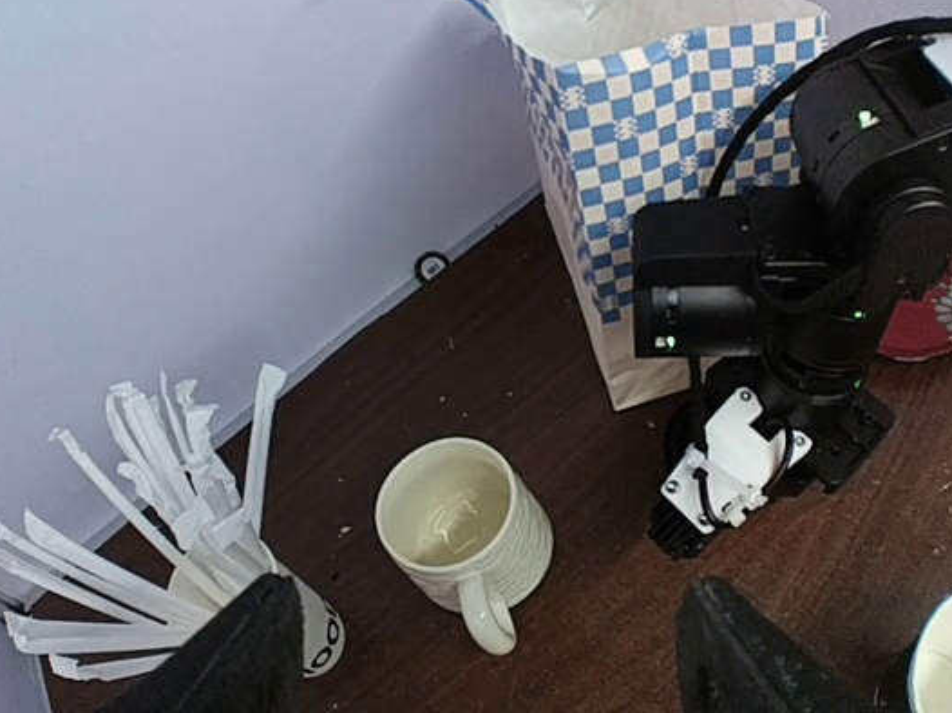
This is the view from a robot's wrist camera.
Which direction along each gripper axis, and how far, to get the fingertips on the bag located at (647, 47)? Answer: To get to the bag: 7.5 centimetres to the right, 8.4 centimetres up and 23.4 centimetres forward.
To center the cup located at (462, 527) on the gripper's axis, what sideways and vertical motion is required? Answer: To center the cup located at (462, 527) on the tool axis, the gripper moves 2.0 centimetres to the left and 23.4 centimetres down.
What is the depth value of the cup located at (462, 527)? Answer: It's 41.3 centimetres away.
